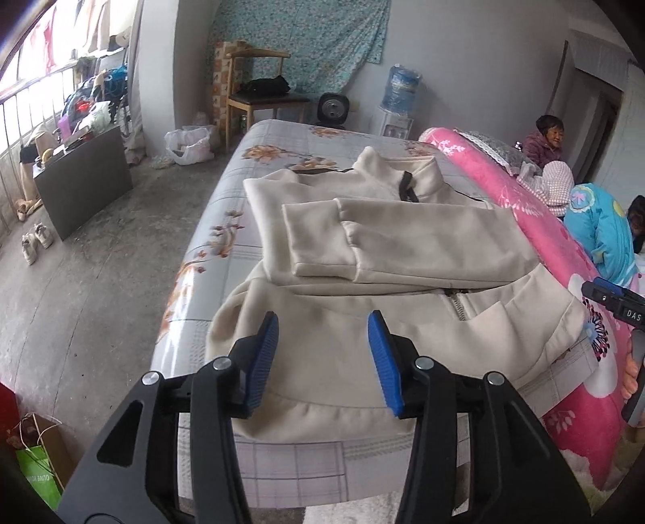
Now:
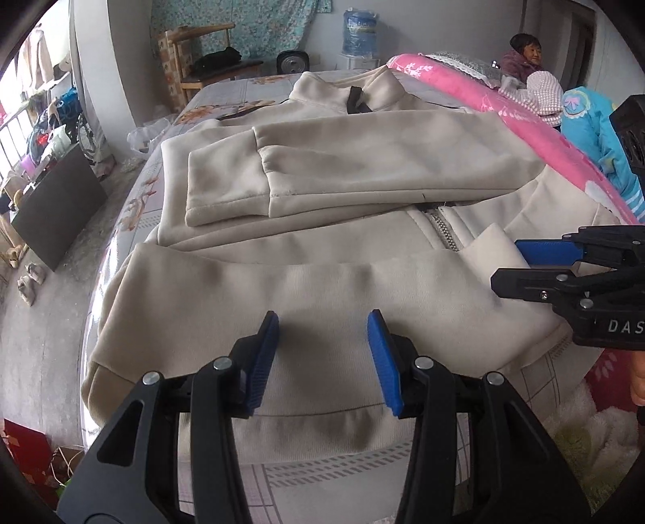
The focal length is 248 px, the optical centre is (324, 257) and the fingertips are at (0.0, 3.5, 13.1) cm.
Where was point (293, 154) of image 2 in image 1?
[369, 235]
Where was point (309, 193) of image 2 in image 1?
[383, 271]
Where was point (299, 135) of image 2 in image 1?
[369, 214]
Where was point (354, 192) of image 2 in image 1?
[410, 275]
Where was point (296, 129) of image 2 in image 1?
[367, 209]
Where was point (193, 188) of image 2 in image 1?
[295, 243]
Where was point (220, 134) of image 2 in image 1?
[303, 192]
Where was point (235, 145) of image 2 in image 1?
[323, 212]
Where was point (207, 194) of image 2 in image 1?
[308, 251]
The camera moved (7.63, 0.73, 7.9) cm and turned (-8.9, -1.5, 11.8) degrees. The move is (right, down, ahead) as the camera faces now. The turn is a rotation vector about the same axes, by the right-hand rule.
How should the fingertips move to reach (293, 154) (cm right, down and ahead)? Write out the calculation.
Same point in image 1: (369, 235)
Lens distortion: small
With the camera's turn undone = (369, 235) rotated by (8.9, 1.5, -11.8) degrees = (367, 186)
Shift in x = 367 − 293 = 74 px
Pixels from centre = 367 − 324 = 43 px
Depth = (focal length × move right − pixels from centre × move ahead) / shift = (248 × 7.63 − 43 × 7.9) / 74 = (1892.24 − 339.7) / 74 = 1552.54 / 74 = 21.0 cm
Right of the camera ≈ -2.8 cm
Down from the camera ≈ -9.2 cm
From the fingertips = (right, down, depth) − fingertips = (-2.8, -9.2, 21.0) − (0.0, 3.5, 13.1) = (-2.8, -12.7, 7.9) cm
Between the fingers? no
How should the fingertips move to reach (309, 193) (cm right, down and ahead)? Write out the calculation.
Same point in image 1: (383, 271)
Lens distortion: small
With the camera's turn undone = (383, 271) rotated by (8.9, 1.5, -11.8) degrees = (388, 219)
Shift in x = 388 − 309 = 79 px
Pixels from centre = 388 − 324 = 64 px
Depth = (focal length × move right − pixels from centre × move ahead) / shift = (248 × 7.63 − 64 × 7.9) / 79 = (1892.24 − 505.6) / 79 = 1386.64 / 79 = 17.6 cm
Right of the camera = (x − centre x) × depth / focal length = (309 − 324) × 17.6 / 248 = -1.1 cm
Down from the camera = (y − centre y) × depth / focal length = (193 − 257) × 17.6 / 248 = -4.5 cm
From the fingertips = (right, down, depth) − fingertips = (-1.1, -4.5, 17.6) − (0.0, 3.5, 13.1) = (-1.1, -8.0, 4.5) cm
Between the fingers? no
